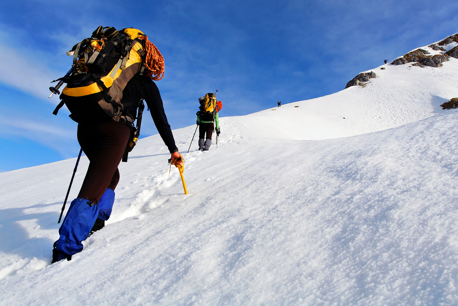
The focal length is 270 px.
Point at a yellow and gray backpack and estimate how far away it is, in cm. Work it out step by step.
Position in the image: (106, 72)
Endpoints: (54, 114), (146, 36)
Apparent size = √((146 − 54)² + (114 − 36)²) = 121 px
Actual size ≈ 72.3 cm
Distance = focal length × actual size / apparent size = 270 × 72.3 / 121 = 161.3 cm
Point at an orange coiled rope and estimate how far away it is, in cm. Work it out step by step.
Position in the image: (153, 60)
Endpoints: (145, 36), (158, 80)
Apparent size = √((158 − 145)² + (80 − 36)²) = 46 px
Actual size ≈ 32.1 cm
Distance = focal length × actual size / apparent size = 270 × 32.1 / 46 = 188.4 cm
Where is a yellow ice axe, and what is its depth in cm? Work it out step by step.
Position in the image: (180, 170)
Endpoints: (176, 158), (186, 194)
Apparent size = √((186 − 176)² + (194 − 158)²) = 37 px
Actual size ≈ 32.0 cm
Distance = focal length × actual size / apparent size = 270 × 32.0 / 37 = 233.5 cm
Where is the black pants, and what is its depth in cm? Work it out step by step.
Position in the image: (102, 156)
Endpoints: (95, 202), (107, 121)
Apparent size = √((107 − 95)² + (202 − 121)²) = 82 px
Actual size ≈ 50.6 cm
Distance = focal length × actual size / apparent size = 270 × 50.6 / 82 = 166.6 cm
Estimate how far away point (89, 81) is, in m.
1.536
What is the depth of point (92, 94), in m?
1.554
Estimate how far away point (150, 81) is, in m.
1.989
